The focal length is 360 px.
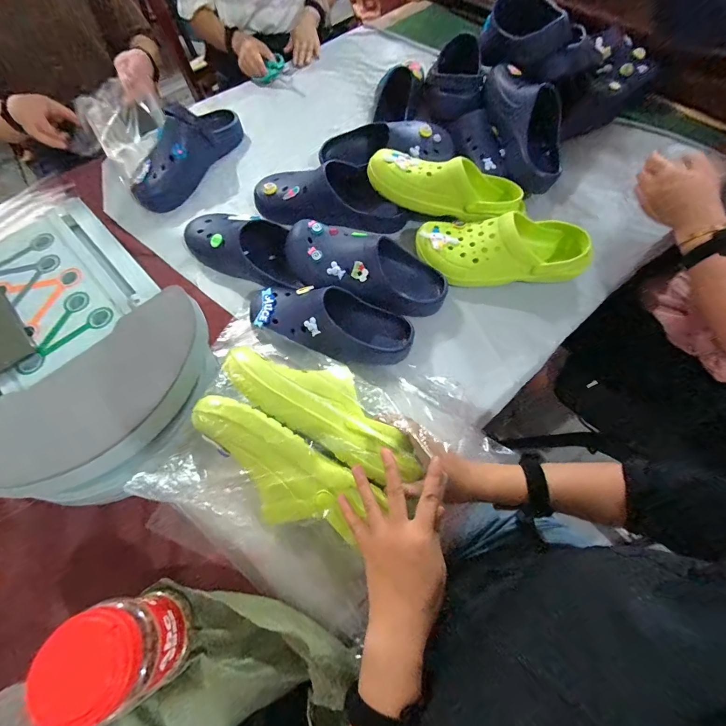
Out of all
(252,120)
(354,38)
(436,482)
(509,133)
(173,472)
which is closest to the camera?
(436,482)

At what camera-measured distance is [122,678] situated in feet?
1.050

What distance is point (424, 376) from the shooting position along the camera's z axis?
0.560 meters

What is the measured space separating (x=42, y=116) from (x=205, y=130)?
301mm

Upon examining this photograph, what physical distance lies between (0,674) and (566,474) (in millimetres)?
712

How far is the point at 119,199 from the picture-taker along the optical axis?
69.8cm

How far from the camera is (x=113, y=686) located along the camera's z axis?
12.47 inches

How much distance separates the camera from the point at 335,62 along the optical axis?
91.5cm

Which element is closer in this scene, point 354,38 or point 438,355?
point 438,355

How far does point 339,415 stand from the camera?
1.429ft

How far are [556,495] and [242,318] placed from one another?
0.516 metres

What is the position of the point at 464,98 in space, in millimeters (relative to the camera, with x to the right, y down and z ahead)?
(185, -483, 664)

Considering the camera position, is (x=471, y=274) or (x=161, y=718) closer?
(x=161, y=718)

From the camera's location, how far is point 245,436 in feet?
1.360

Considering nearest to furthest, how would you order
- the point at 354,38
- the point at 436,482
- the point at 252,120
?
the point at 436,482 < the point at 252,120 < the point at 354,38

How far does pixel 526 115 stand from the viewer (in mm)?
599

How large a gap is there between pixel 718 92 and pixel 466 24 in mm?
579

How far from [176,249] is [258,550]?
536mm

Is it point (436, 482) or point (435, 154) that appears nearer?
point (436, 482)

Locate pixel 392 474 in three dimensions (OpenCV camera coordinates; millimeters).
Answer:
(31, 116, 380)

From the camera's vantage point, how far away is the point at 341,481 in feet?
1.361

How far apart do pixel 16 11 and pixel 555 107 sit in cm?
104.7

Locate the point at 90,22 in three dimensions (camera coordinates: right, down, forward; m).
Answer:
(-0.583, -0.729, 0.777)
